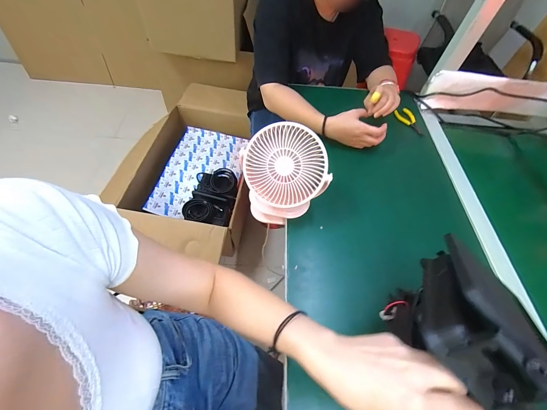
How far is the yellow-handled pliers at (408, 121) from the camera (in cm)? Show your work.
Opposite edges: (393, 115), (422, 134)
Real span across the view: about 9.8 cm
Span in the image = sqrt((422 - 393)^2 + (134 - 115)^2) = 35 px
Focal length: about 260 px
Depth = focal length * real span / span in the image = 260 * 9.8 / 35 = 72.8 cm
